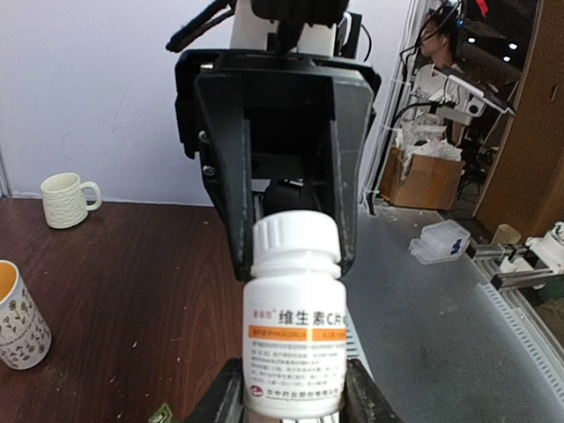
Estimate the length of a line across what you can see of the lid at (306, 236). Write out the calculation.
Actual size ≈ 2.6 cm
Opposite edges: (254, 237), (338, 236)
Apparent size = √((338 − 254)² + (237 − 236)²) = 84 px
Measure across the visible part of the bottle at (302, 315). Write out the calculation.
Actual size ≈ 2.9 cm
Opposite edges: (244, 315), (345, 315)
Apparent size = 345 − 244 = 101 px
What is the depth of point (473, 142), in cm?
329.7
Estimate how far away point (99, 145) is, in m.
0.589
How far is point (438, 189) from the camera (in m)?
0.773
